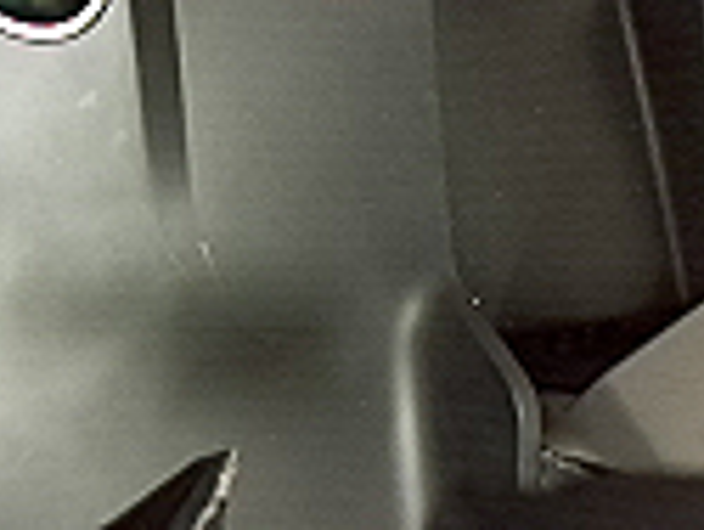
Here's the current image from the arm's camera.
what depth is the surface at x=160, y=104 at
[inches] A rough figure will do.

About 8 in

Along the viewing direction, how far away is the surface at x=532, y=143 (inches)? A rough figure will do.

About 12 in

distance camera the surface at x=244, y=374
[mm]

About 206 mm

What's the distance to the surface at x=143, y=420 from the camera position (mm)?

About 188 mm

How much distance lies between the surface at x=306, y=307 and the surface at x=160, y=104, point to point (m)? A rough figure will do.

About 0.10 m

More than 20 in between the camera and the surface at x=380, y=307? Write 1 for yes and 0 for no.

0

